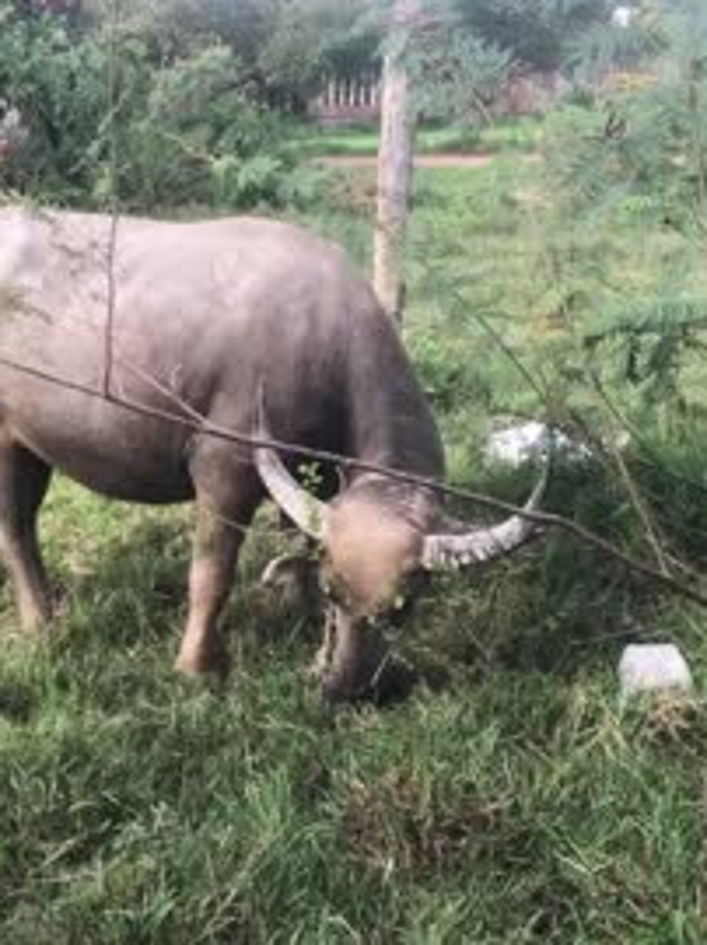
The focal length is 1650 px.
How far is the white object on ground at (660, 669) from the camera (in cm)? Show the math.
Edge pixels: (618, 670), (691, 670)
True size ~ 19.3 cm
Apparent size = 691 - 618 = 73 px
Depth = focal length * true size / apparent size = 1650 * 19.3 / 73 = 436.2 cm
